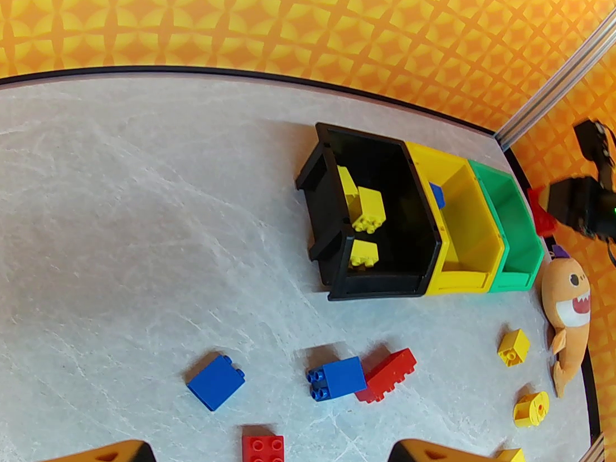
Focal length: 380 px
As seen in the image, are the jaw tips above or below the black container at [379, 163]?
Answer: The jaw tips appear below the black container at [379, 163] in the image.
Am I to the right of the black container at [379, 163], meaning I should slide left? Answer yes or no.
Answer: No
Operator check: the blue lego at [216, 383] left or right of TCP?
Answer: Easy: left.
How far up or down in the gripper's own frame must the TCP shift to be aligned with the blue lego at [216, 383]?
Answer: Move 13.7 cm down.
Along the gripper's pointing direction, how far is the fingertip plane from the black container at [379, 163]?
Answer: The black container at [379, 163]: 37.5 cm.
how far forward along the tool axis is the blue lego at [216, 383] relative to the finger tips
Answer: That'd be 16.4 cm.
